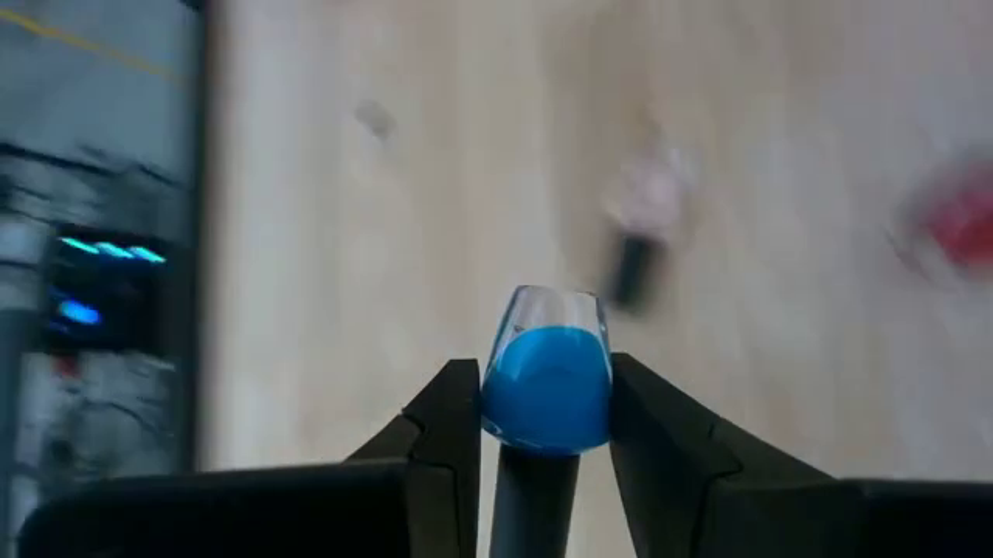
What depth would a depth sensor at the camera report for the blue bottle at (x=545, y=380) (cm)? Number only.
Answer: 9.0
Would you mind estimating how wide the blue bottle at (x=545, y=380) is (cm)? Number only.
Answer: 2.3
